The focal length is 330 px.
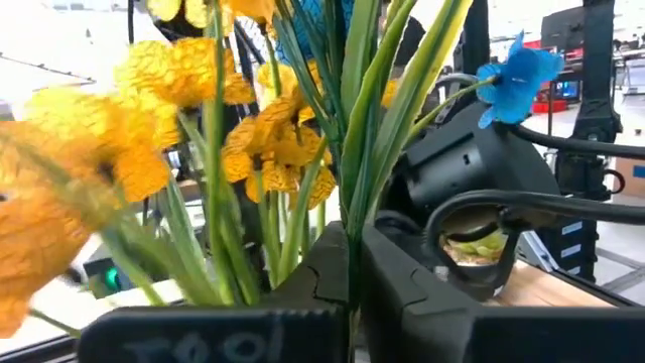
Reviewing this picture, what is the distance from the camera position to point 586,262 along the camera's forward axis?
0.570m

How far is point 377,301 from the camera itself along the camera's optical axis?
0.074 metres

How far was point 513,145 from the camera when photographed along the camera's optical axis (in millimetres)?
190

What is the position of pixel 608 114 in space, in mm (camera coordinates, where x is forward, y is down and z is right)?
(534, -115, 468)

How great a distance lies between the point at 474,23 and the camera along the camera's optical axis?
428mm

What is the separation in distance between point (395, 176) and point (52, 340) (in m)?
0.466

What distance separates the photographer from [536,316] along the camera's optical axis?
0.115ft

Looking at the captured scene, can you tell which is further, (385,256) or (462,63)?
(462,63)

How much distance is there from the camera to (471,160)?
188 mm

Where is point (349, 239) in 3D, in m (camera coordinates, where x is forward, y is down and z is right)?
(0.092, 0.016, 0.007)

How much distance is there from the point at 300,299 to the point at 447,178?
0.534ft

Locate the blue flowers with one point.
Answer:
(519,75)

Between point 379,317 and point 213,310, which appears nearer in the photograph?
point 213,310

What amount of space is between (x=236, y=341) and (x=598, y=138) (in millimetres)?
687

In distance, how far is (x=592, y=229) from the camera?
560 mm

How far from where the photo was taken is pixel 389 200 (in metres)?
0.237

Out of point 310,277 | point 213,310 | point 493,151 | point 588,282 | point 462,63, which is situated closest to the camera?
point 213,310

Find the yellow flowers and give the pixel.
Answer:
(268, 151)

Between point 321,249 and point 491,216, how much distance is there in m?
0.169
